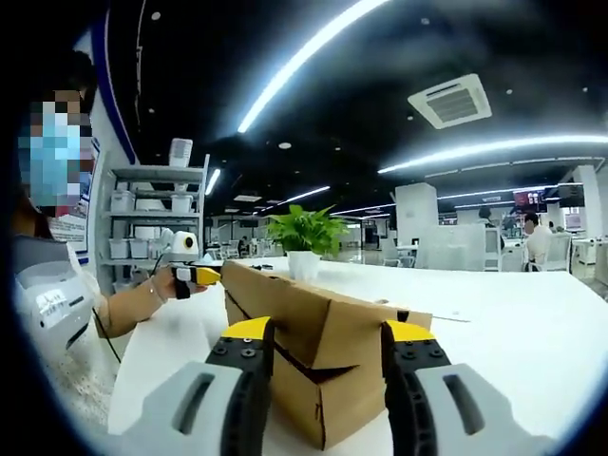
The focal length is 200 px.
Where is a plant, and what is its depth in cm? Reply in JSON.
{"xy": [302, 232], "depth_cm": 84.3}
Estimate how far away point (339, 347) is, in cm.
9.8
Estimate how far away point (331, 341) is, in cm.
9.5
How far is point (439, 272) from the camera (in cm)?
85.1
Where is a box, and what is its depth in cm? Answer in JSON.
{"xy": [328, 330], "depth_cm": 9.3}
